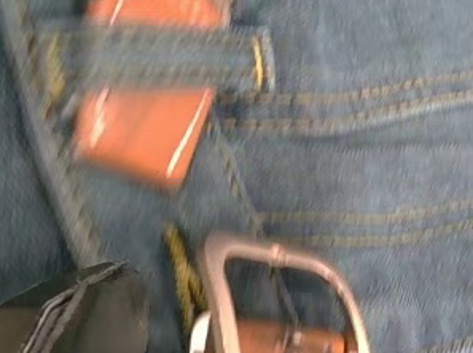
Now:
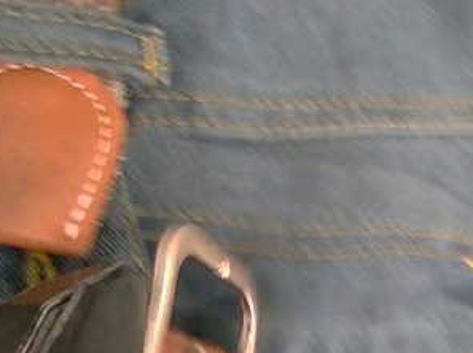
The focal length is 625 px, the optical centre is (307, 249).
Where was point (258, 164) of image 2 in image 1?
[354, 156]
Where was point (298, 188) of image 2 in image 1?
[390, 174]
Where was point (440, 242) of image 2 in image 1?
out of view
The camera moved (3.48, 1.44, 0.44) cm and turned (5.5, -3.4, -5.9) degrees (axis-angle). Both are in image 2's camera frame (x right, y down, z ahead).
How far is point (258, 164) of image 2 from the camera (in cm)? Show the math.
In image 1: (354, 156)
Lens distortion: small
Without the rotation = (354, 156) rotated by (-5.5, 3.4, 5.9) degrees = (397, 223)
Disparity in x = 397 - 258 = 139 px
Pixels from centre = 397 - 307 = 90 px
Depth = (focal length · move right - pixels from centre · move ahead) / disparity = (625 · 3.48 - 90 · 0.44) / 139 = (2175 - 39.6) / 139 = 2135.4 / 139 = 15.4 cm
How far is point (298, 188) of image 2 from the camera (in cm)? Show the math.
In image 1: (390, 174)
Lens distortion: small
Without the rotation = (390, 174) rotated by (-5.5, 3.4, 5.9) degrees = (432, 245)
Disparity in x = 432 - 298 = 134 px
Pixels from centre = 432 - 307 = 125 px
Depth = (focal length · move right - pixels from centre · move ahead) / disparity = (625 · 3.48 - 125 · 0.44) / 134 = (2175 - 55) / 134 = 2120 / 134 = 15.8 cm
